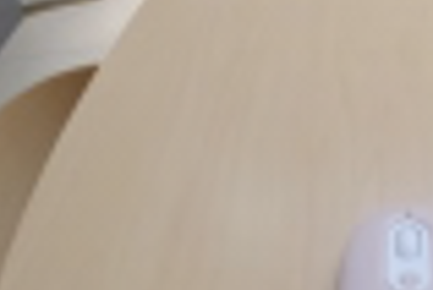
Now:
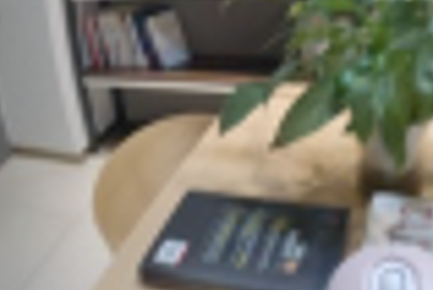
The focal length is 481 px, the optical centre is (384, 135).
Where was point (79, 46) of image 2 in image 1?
out of view
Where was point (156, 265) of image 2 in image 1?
out of view
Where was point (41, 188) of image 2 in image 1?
[61, 32]
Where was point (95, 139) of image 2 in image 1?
out of view
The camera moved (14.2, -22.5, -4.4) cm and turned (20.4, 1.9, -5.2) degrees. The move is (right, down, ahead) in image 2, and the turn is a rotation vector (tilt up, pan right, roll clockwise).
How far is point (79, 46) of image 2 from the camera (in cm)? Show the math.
Match in image 1: out of view, so can't triangulate
Depth ≈ 193.7 cm
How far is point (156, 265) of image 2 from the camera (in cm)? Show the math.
Match in image 1: out of view, so can't triangulate
Depth ≈ 52.6 cm
